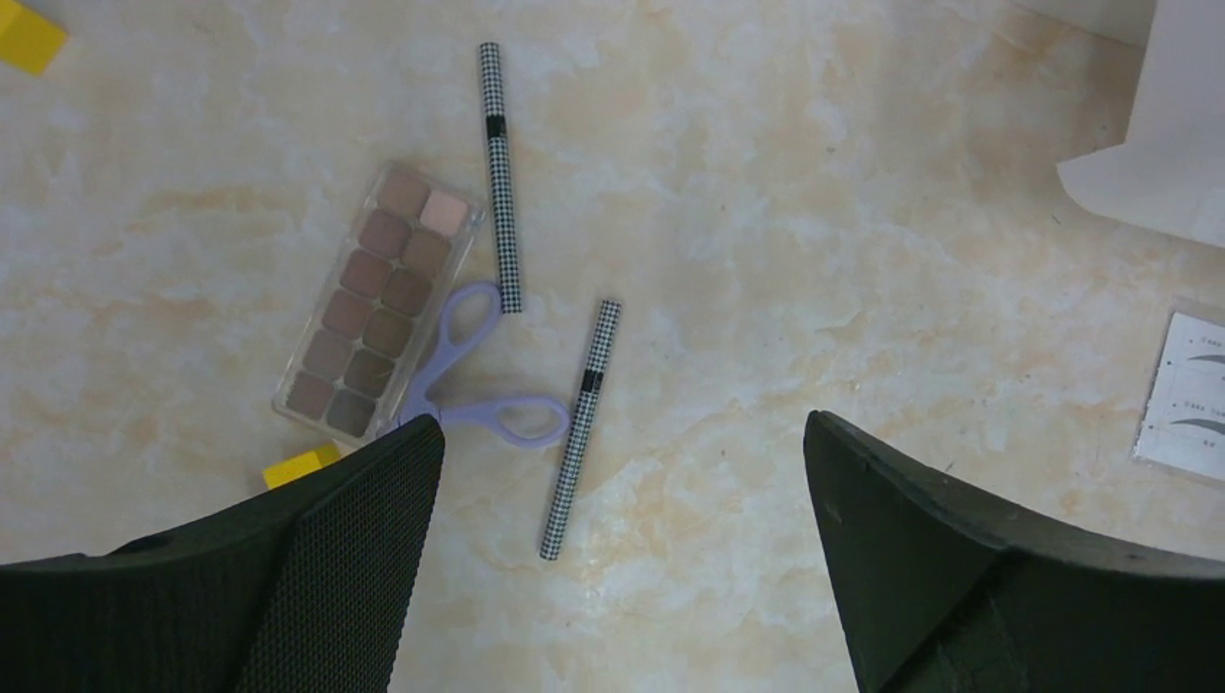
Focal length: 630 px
In image coordinates, is the houndstooth pencil at (610, 309) located right or left of the nude palette at (406, 246)? right
For grasp planning: is the width of the nude palette at (406, 246) more than 74mm? Answer yes or no. No.
